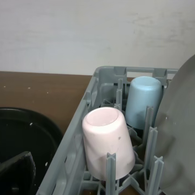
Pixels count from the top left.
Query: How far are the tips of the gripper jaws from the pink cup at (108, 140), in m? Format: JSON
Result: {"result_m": 0.129}
